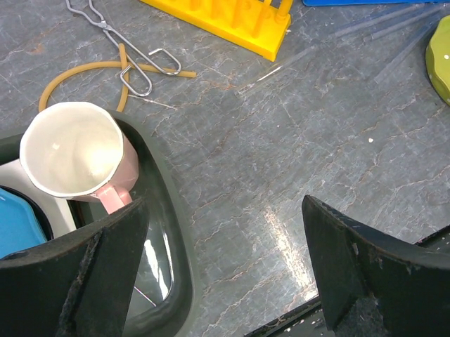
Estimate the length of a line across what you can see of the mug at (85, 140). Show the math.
Physical size ≈ 8.1 cm
Opposite edges: (67, 199), (96, 106)
Size in pixels = √((96 − 67)² + (199 − 106)²) = 97 px
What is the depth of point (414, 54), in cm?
43.4
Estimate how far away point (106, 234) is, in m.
0.096
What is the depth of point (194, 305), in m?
0.260
